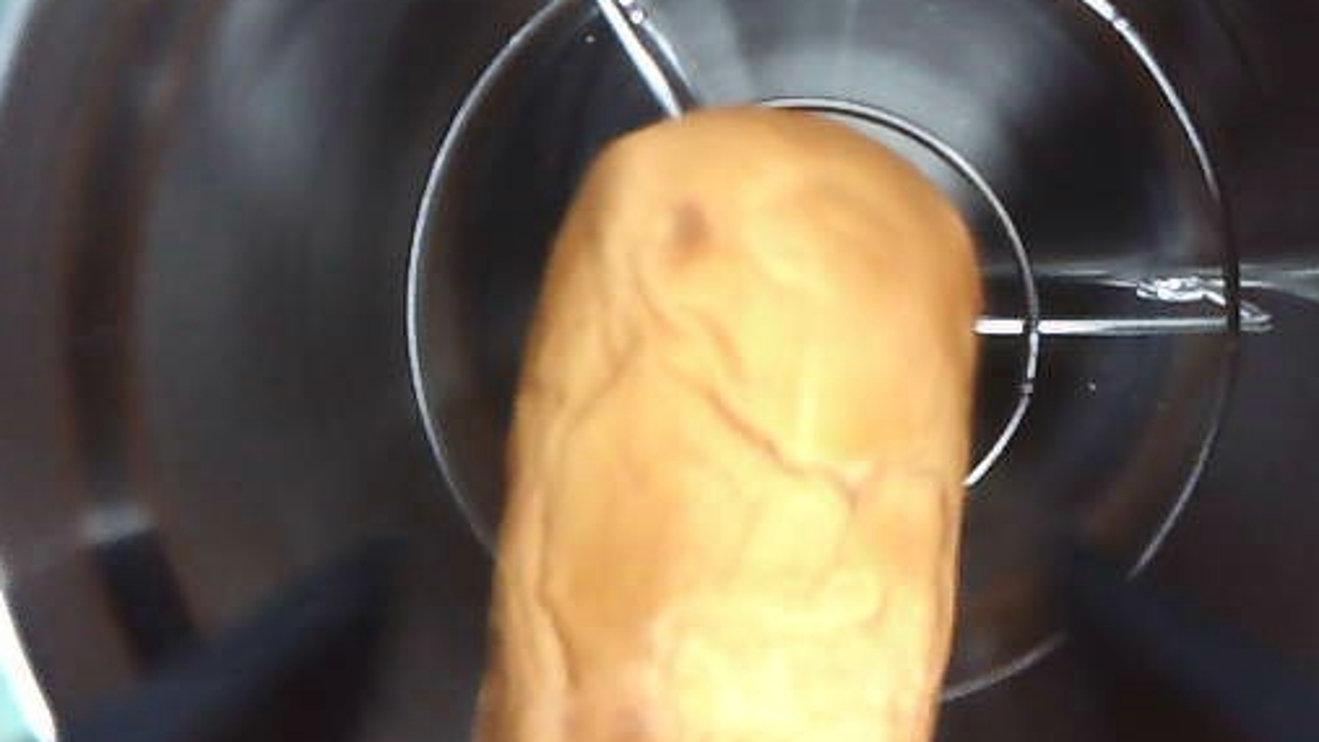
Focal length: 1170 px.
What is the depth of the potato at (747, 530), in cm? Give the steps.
Physical span ≈ 4.4 cm
Endpoints: (508, 501), (954, 556)
Span in the image = √((954 - 508)² + (556 - 501)²) = 449 px
Depth = focal length × physical span / span in the image = 1170 × 4.4 / 449 = 11.5 cm
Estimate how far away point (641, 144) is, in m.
0.112
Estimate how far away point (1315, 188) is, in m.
0.122
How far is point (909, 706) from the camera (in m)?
0.110
